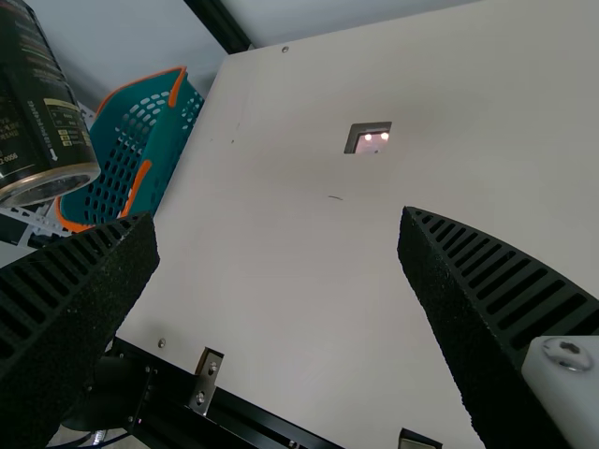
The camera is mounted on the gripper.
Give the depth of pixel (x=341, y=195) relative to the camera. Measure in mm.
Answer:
504 mm
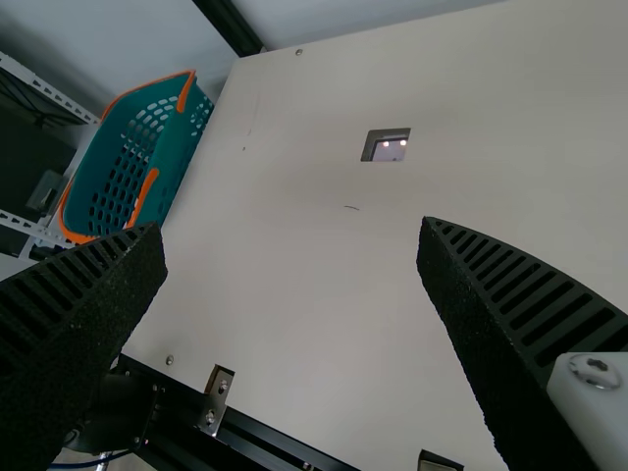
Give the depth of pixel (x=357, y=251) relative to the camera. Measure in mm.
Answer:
479 mm
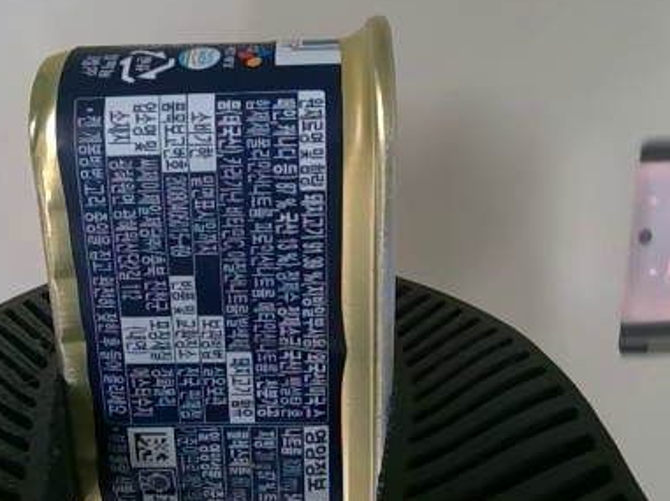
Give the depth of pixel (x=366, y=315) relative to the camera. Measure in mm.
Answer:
90 mm
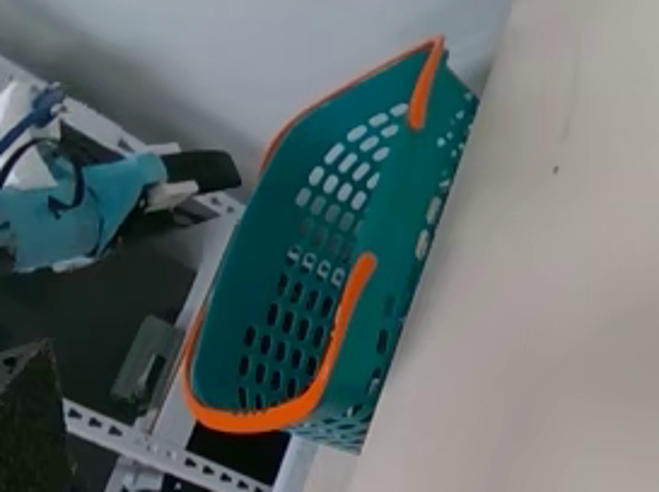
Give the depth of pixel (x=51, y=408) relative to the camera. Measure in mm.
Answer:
118 mm
